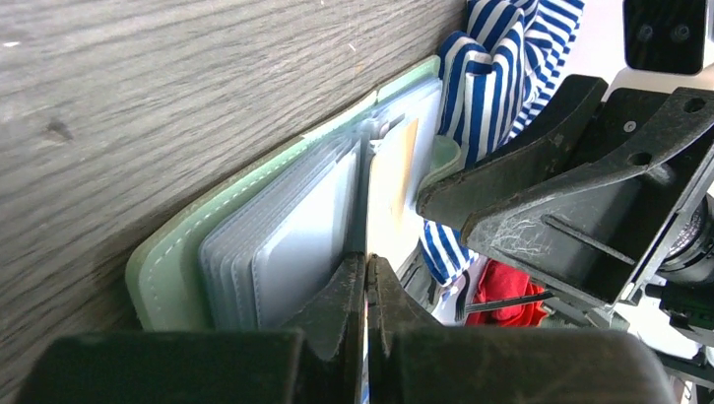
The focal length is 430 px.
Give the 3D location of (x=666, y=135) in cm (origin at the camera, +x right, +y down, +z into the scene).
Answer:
(12.4, -2.7, 16.6)

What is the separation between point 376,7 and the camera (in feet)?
0.441

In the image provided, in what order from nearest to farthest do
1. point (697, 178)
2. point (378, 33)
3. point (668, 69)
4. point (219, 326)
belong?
point (219, 326), point (378, 33), point (697, 178), point (668, 69)

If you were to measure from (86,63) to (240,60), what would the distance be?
0.032 meters

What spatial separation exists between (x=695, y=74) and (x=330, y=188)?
0.197 m

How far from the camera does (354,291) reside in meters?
0.106

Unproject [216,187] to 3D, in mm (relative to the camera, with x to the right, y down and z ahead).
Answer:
(-31, -3, 95)

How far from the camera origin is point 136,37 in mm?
69

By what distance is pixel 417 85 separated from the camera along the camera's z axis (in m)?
0.175

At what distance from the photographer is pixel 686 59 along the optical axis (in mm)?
200

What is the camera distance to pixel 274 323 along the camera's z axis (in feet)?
0.357

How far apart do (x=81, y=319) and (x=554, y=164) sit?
8.05 inches

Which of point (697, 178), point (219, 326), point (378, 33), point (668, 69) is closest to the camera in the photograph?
point (219, 326)

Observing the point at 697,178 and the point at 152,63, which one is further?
the point at 697,178

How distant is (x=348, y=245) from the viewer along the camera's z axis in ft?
0.483

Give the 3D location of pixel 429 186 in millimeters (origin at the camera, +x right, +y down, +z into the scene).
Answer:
(34, -7, 200)

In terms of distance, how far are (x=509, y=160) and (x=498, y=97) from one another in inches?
1.21

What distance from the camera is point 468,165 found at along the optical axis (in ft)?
0.708

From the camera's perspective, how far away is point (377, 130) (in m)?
0.144

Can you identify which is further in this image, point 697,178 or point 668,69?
point 668,69

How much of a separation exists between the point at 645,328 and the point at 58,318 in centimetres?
47.8

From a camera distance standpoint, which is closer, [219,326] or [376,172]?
[219,326]

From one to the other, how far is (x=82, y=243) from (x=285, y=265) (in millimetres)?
46
